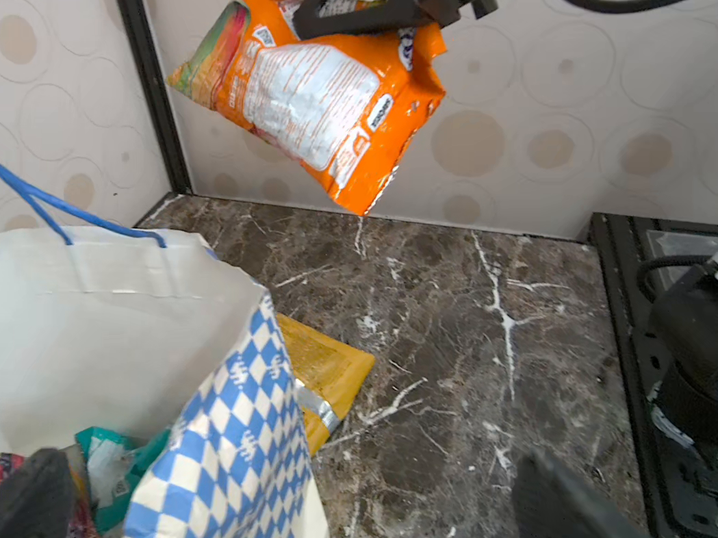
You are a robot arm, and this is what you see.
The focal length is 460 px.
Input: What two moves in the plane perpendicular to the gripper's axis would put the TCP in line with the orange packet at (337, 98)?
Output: Right by 2.1 centimeters; up by 3.3 centimeters.
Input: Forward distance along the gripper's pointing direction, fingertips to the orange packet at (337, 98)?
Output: 16.0 centimeters.
